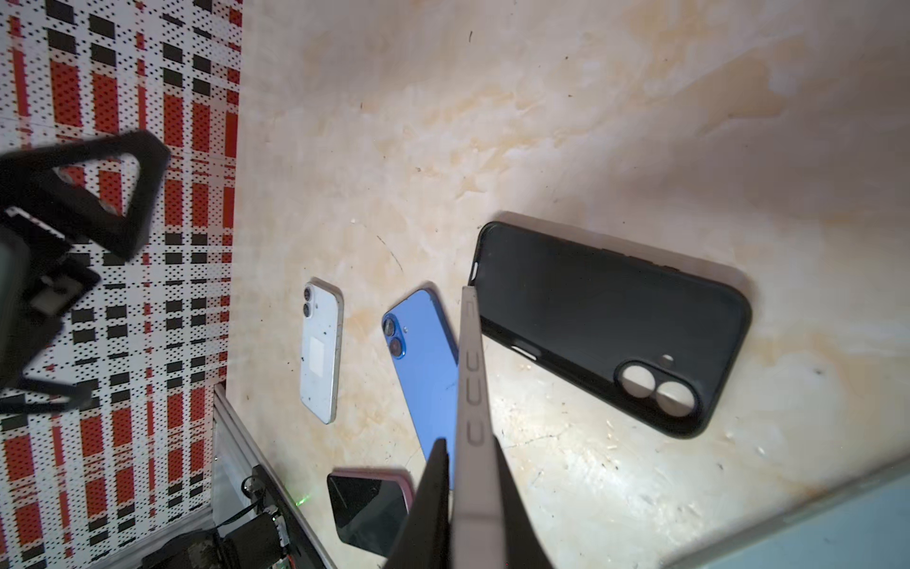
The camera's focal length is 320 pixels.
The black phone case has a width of 0.076m.
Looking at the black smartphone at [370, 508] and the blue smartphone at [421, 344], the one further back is the black smartphone.
